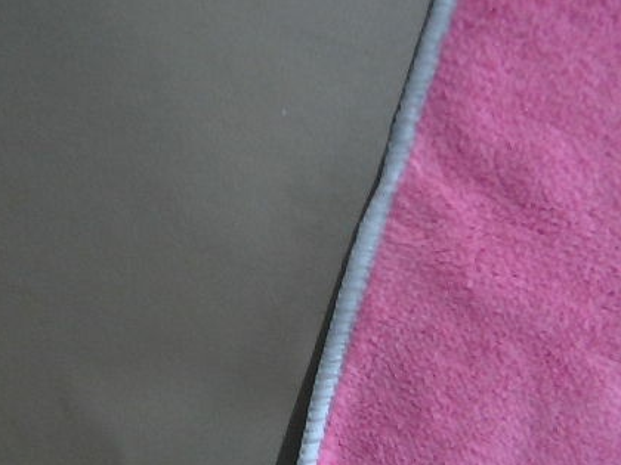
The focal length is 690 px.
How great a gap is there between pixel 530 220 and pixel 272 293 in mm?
73

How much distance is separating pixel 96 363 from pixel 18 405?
2.3 centimetres

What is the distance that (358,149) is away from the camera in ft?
0.616

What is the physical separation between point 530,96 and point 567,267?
0.048 meters

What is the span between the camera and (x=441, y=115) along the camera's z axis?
0.187m

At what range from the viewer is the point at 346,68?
7.36 inches

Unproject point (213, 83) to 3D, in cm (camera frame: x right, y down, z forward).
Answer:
(-2.6, -3.9, 18.3)

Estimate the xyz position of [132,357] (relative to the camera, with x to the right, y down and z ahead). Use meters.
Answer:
(-0.048, 0.034, 0.182)

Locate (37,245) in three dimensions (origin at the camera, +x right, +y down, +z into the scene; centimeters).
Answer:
(-7.2, 0.3, 17.9)

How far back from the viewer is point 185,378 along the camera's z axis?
184 millimetres

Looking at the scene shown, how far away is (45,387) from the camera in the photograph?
180 millimetres

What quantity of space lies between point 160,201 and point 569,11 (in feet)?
0.398

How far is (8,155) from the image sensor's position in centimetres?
17.7

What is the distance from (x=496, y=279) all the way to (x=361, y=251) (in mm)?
38

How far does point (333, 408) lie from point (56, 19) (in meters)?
0.125

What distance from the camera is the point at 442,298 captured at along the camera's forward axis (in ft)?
0.615

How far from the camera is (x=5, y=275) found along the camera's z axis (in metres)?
0.178

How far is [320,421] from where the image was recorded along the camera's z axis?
18.4 cm
